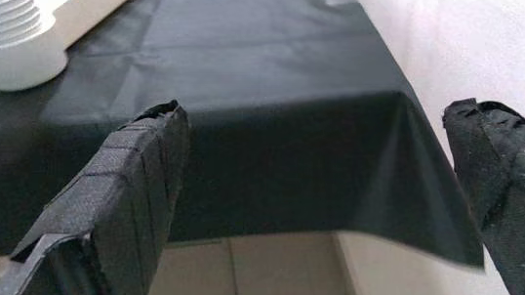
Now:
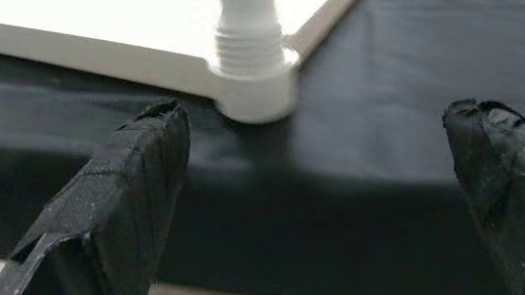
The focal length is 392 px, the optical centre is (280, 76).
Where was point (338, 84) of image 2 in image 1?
[115, 47]
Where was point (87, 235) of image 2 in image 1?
on the gripper
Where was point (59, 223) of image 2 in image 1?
on the gripper
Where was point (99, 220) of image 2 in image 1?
on the gripper
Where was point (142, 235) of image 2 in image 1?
on the gripper
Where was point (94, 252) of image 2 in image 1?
on the gripper
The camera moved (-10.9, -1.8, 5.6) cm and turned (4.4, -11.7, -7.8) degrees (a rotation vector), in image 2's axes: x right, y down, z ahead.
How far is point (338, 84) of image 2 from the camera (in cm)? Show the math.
Same point in image 1: (115, 47)
Lens distortion: small
With the camera's turn undone = (115, 47) rotated by (-4.4, 11.7, 7.8) degrees = (206, 63)
Parallax in x = 206 - 338 = -132 px
Pixels from centre = 206 - 280 = -74 px
Depth = (focal length * move right - pixels from centre * move ahead) / parallax = (392 * (-10.9) - (-74) * 5.6) / (-132) = (-4272.8 - (-414.4)) / (-132) = -3858.4 / (-132) = 29.2 cm
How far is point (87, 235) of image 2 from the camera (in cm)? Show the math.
Same point in image 1: it moves with the camera, so can't triangulate
Estimated depth: about 5.8 cm
